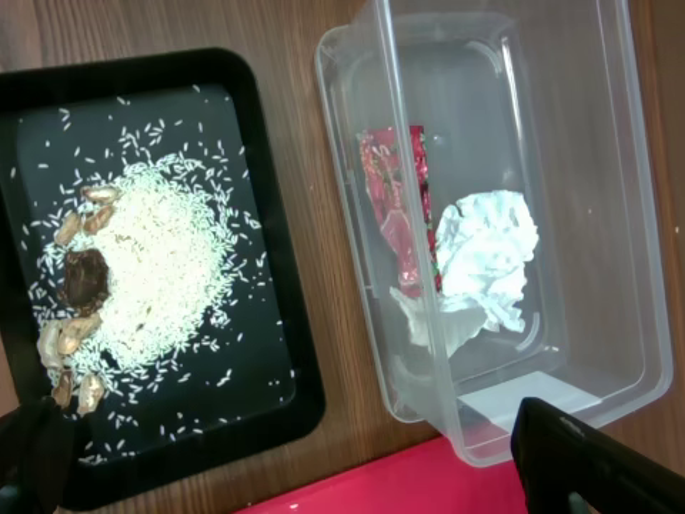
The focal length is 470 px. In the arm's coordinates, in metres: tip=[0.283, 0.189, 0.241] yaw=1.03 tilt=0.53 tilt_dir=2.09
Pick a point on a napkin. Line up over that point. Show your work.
Napkin: pixel (484, 257)
Going straight down, the gripper lands at: (194, 303)
Gap right in the picture: about 0.219 m
Gap up in the picture: about 0.036 m
Picture right, in the arm's axes = (cos(yaw), sin(yaw)) = (cos(1.03), sin(1.03)) = (0.515, 0.857)
Picture up, in the arm's axes = (-sin(yaw), cos(yaw)) = (-0.857, 0.515)
Move = gap right * picture right + gap up * picture up = 0.219 * (0.515, 0.857) + 0.036 * (-0.857, 0.515) = (0.082, 0.206) m
Target = tip + move = (0.283, 0.189) + (0.082, 0.206) = (0.365, 0.395) m
Distance to move = sqrt(0.082^2 + 0.206^2) = 0.222 m
Lined up to begin with (within 0.02 m)? 0.222 >= 0.02, so no
